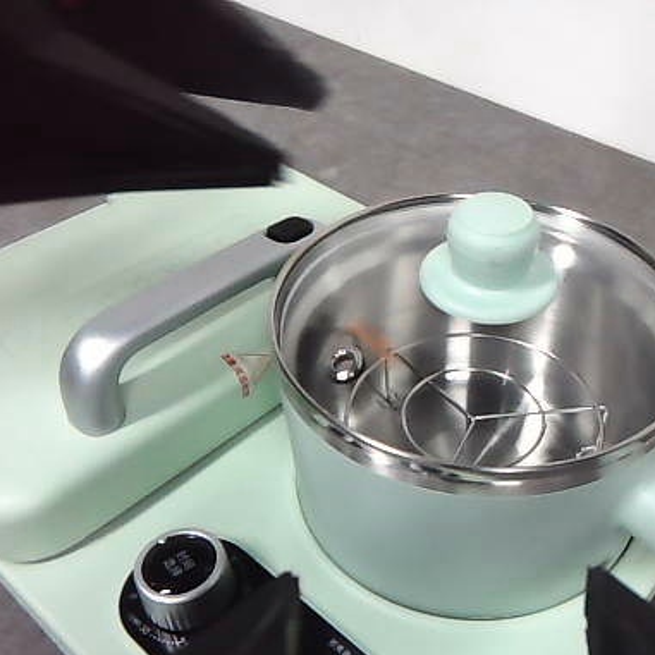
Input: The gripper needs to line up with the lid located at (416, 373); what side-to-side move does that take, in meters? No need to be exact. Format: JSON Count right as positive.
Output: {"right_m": -0.01}
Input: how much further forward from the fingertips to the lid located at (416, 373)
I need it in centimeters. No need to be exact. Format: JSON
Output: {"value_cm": 22}
